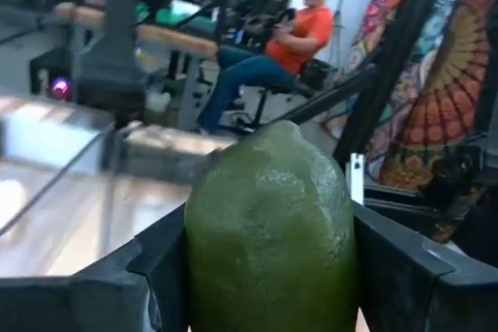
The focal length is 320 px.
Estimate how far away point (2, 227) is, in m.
0.30
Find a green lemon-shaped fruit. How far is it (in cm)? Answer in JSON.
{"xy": [266, 236], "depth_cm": 7.5}
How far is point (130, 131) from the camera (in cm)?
44.4
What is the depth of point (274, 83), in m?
2.15
